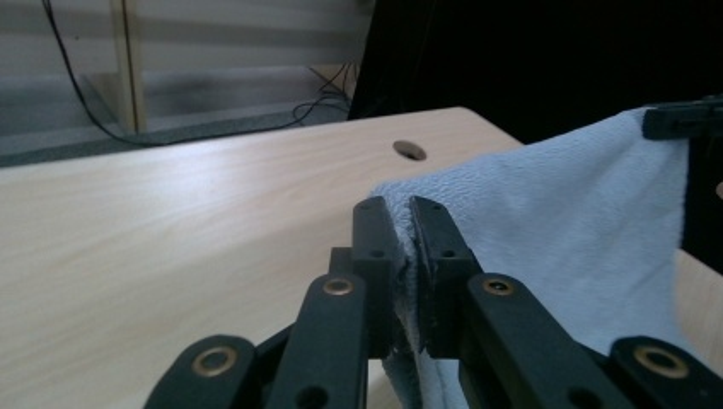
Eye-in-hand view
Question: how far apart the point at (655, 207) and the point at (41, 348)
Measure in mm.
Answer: 435

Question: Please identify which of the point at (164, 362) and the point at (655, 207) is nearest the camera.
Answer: point at (164, 362)

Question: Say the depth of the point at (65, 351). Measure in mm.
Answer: 211

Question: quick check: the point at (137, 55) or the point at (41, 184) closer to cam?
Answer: point at (41, 184)

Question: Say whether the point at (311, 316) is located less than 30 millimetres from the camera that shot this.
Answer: no

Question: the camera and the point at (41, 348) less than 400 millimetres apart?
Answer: yes

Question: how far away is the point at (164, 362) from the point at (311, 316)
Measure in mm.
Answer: 209

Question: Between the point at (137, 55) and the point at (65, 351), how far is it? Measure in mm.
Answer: 1301

